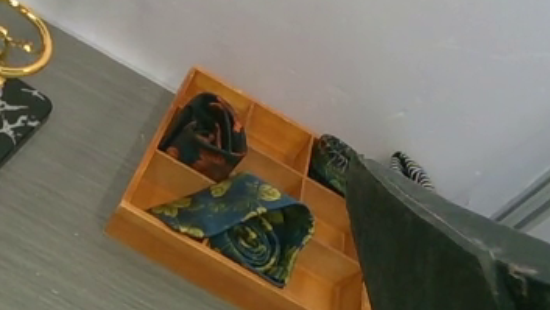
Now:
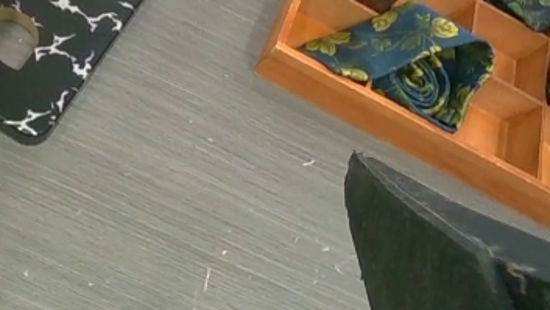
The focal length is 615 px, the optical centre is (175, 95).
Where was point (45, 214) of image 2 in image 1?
out of view
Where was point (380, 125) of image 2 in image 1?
[219, 282]
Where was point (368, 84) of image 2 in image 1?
[204, 242]
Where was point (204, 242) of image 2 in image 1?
out of view
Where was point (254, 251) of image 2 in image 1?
out of view
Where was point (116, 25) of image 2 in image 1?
out of view
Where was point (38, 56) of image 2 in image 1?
out of view
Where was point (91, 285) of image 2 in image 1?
out of view
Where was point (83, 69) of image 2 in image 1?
out of view
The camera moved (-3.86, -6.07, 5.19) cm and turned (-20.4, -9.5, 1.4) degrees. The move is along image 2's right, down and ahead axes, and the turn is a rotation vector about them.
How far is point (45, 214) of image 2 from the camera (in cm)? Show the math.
In image 1: out of view, so can't triangulate
Depth ≈ 43.6 cm
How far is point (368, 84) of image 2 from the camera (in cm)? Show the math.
In image 1: (204, 242)
Lens distortion: small
With the camera's turn undone = (204, 242) rotated by (20.4, 9.5, -1.4) degrees = (308, 18)
Disparity in y = 18 - 84 = -66 px
Pixels from centre = 18 - 95 = -77 px
Depth = (focal length · move down - pixels from centre · move ahead) / disparity = (615 · (-6.07) - (-77) · 5.19) / (-66) = (-3733.05 - (-399.63)) / (-66) = -3333.42 / (-66) = 50.5 cm
